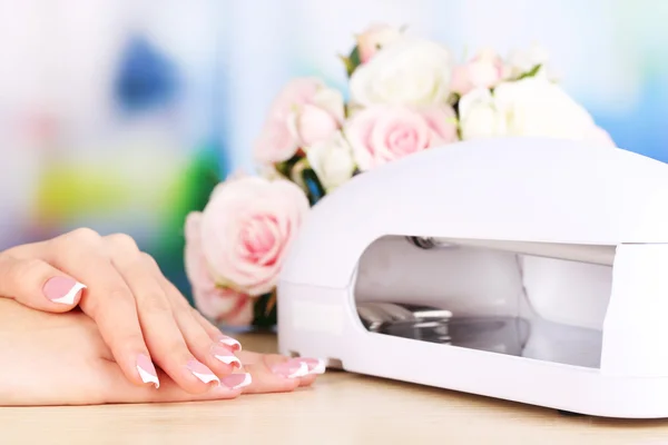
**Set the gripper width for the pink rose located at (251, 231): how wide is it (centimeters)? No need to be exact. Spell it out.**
Seven centimetres

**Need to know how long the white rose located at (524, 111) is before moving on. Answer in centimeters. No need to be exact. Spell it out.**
Eight centimetres

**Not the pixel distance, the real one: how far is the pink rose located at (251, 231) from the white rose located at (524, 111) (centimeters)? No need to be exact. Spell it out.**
Eighteen centimetres

